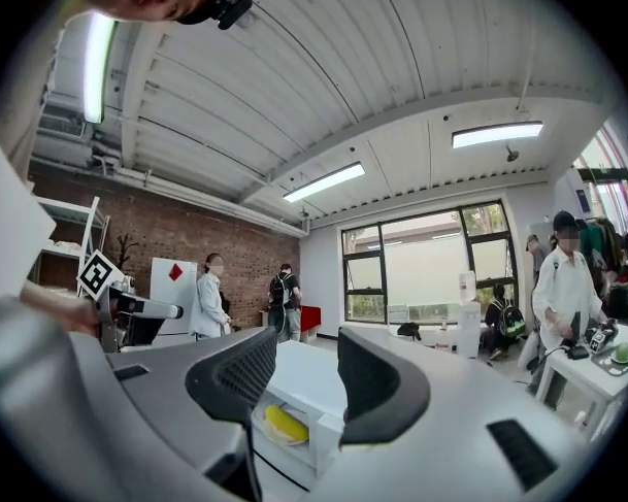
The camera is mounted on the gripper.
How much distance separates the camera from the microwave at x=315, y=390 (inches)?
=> approx. 11.0 in
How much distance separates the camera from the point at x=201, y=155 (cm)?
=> approx. 161.9 cm
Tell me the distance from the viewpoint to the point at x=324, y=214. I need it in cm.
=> approx. 369.3 cm
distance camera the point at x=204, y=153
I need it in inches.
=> approx. 62.7 in
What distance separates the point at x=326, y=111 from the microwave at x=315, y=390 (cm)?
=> approx. 197.3 cm
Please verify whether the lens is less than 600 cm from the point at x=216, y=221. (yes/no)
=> yes
